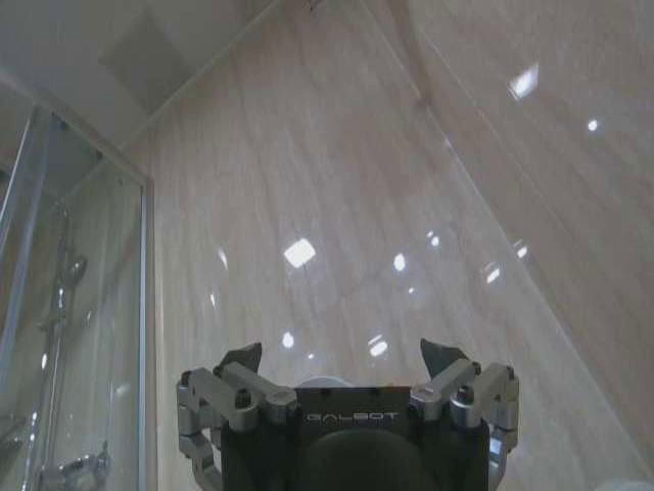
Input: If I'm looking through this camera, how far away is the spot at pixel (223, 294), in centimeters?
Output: Depth: 106.9 centimeters.
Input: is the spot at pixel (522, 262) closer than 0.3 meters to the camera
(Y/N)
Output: N
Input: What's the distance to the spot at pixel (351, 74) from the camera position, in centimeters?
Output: Approximately 118.2 centimeters.
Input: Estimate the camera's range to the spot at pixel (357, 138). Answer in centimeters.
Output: I'd estimate 107.1 centimeters.
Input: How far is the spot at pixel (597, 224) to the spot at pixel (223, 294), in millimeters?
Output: It's about 948 millimeters.
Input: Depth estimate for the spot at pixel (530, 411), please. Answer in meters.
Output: Around 0.640 meters.
